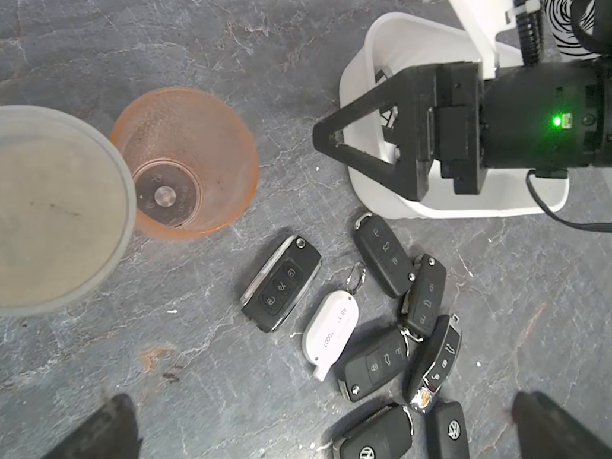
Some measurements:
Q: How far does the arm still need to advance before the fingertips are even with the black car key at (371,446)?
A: I'd say 4.4 in.
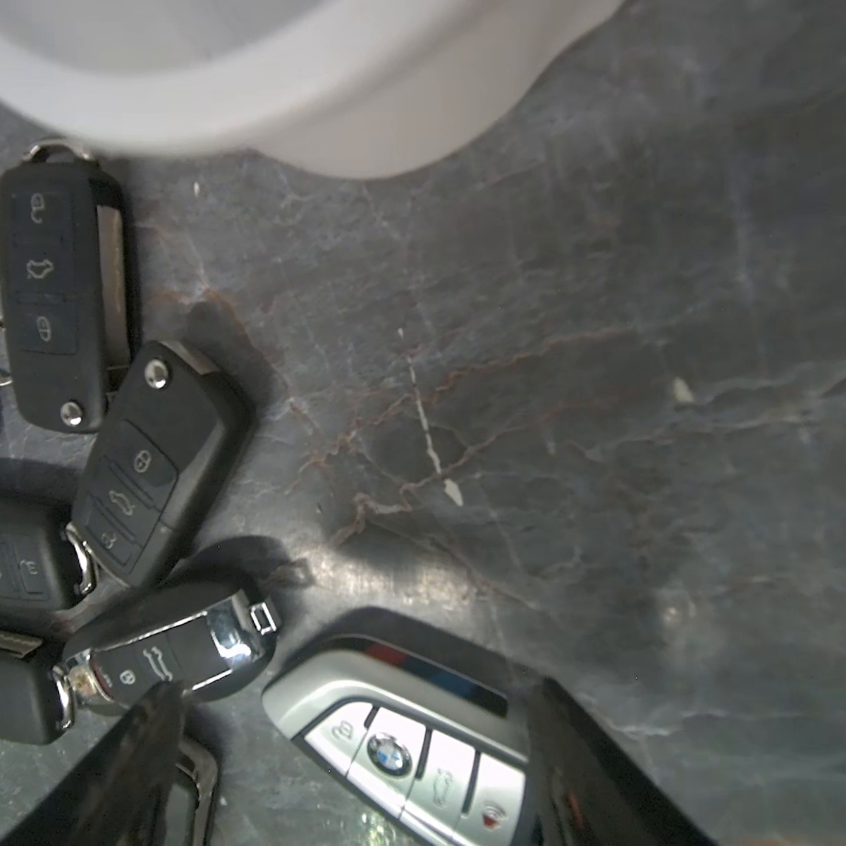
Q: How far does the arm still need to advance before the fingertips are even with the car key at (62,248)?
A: I'd say 2.3 in.
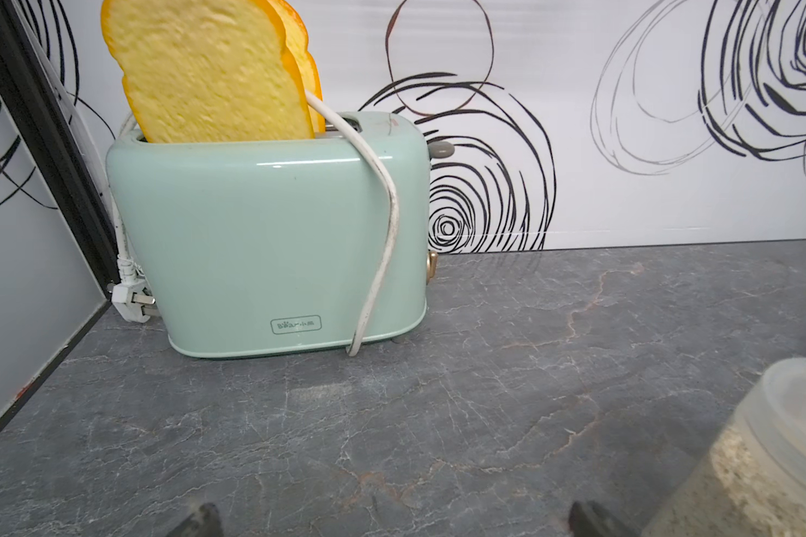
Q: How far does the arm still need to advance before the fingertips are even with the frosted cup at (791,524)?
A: I'd say 0.7 in.
